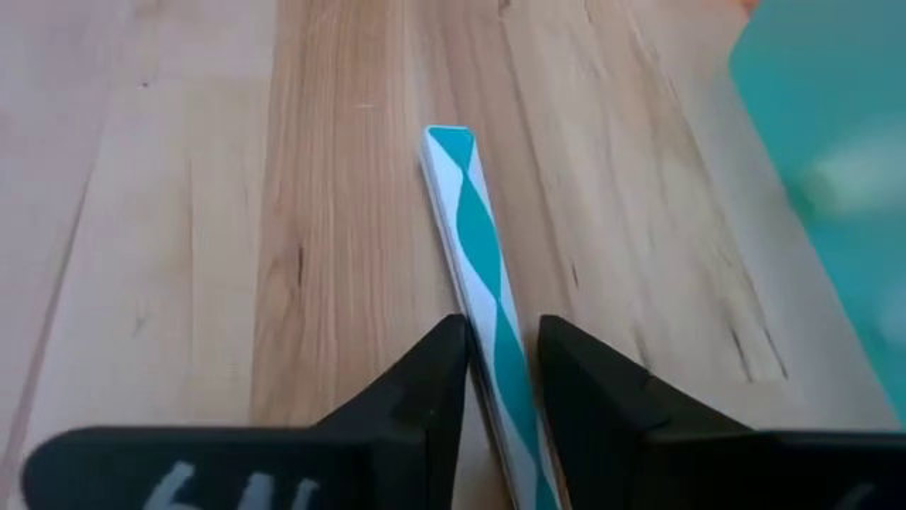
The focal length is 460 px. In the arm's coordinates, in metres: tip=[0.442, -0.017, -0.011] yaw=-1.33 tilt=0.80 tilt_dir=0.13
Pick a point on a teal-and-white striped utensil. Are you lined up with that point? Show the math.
Teal-and-white striped utensil: at (474, 255)
Where the gripper would land if lowered straight down: (504, 336)
Offset right in the picture: about -0.008 m
Offset up in the picture: about 0.016 m
Picture right, in the arm's axes = (cos(yaw), sin(yaw)) = (cos(-1.33), sin(-1.33)) = (0.238, -0.971)
Picture up, in the arm's axes = (-sin(yaw), cos(yaw)) = (0.971, 0.238)
Move = offset right * picture right + offset up * picture up = -0.008 * (0.238, -0.971) + 0.016 * (0.971, 0.238) = (0.014, 0.012) m
New position = tip + move = (0.442, -0.017) + (0.014, 0.012) = (0.456, -0.005) m
Length of the move = sqrt(0.014^2 + 0.012^2) = 0.018 m
Lined up (within 0.02 m)? 0.018 < 0.02, so yes
